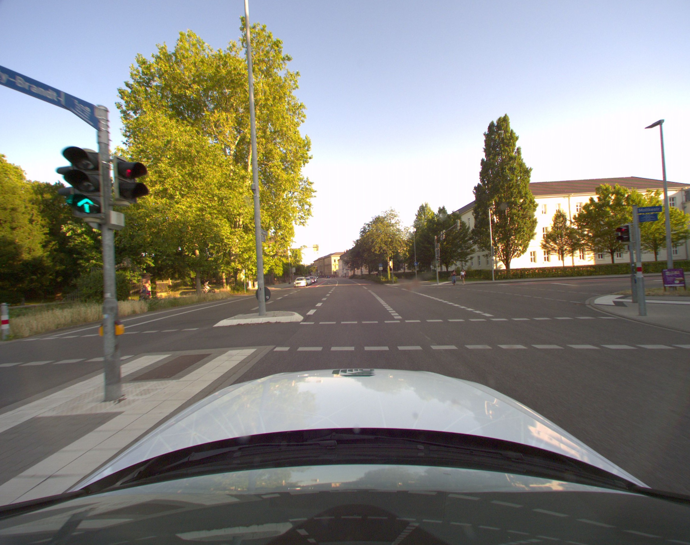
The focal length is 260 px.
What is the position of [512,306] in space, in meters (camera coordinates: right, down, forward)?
(6.83, 1.48, 10.82)

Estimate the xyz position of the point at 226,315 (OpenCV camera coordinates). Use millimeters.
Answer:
(-5378, 1920, 11239)

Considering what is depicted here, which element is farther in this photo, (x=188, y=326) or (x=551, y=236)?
(x=551, y=236)

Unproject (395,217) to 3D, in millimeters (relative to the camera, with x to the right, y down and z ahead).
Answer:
(6490, -7486, 36536)

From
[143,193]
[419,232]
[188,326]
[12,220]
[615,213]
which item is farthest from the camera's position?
[419,232]

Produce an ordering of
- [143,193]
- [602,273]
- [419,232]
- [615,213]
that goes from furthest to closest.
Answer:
[419,232] > [615,213] > [602,273] > [143,193]

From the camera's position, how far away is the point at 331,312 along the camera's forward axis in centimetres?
1058

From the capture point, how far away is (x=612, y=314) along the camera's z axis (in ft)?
28.1

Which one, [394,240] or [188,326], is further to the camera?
[394,240]

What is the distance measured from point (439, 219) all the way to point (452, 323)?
34604 mm

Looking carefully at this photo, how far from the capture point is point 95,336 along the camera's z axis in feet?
27.4

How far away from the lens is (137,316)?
43.1 ft

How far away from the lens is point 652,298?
11785 millimetres

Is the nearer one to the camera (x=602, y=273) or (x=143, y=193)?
(x=143, y=193)

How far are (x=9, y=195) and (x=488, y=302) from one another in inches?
1536

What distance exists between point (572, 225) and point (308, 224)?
37.7 m

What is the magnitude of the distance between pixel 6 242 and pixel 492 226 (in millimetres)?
47765

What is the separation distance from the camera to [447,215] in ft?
132

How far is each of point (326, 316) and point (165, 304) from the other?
12708 mm

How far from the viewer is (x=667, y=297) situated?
11.7 m

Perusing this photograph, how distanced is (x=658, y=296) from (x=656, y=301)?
2.63 m

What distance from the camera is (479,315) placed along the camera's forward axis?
8877 mm

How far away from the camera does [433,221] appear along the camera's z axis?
40808mm
